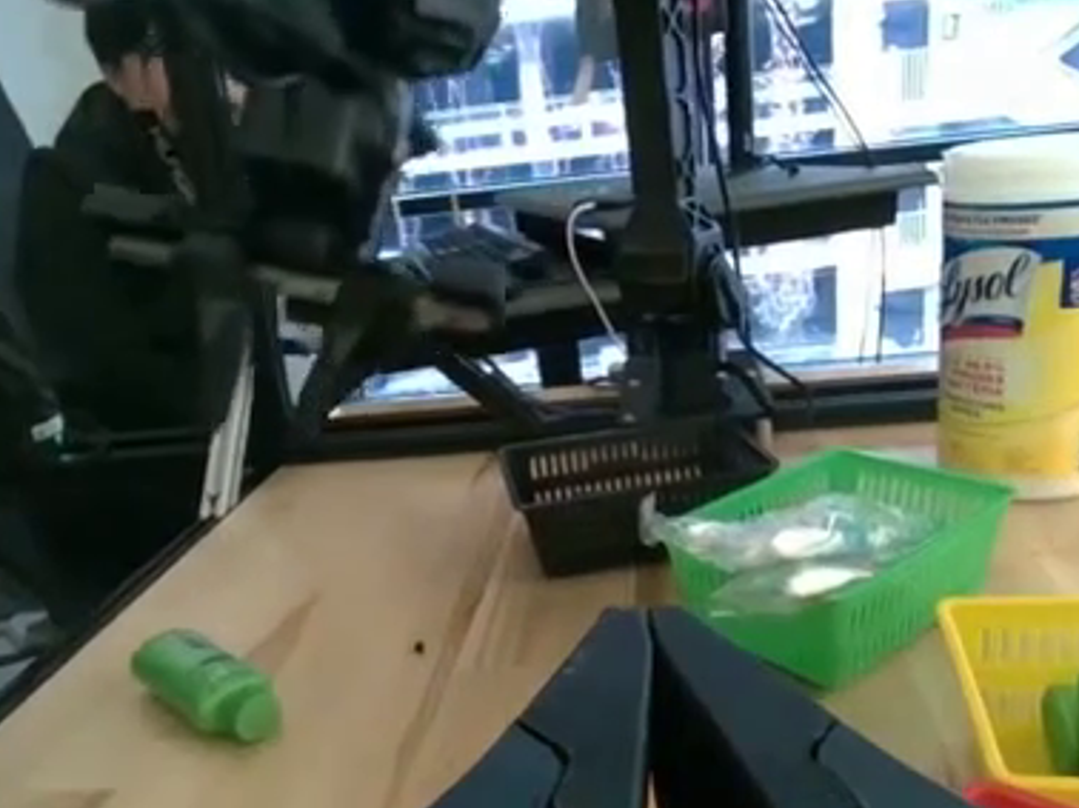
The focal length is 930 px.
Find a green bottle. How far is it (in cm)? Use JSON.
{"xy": [212, 689], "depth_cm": 43.5}
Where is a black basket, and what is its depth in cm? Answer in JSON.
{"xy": [560, 463], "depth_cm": 64.5}
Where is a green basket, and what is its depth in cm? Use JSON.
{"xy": [826, 640], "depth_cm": 40.5}
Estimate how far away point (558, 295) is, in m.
1.143
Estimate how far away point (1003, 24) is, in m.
3.310
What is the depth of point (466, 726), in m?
0.429
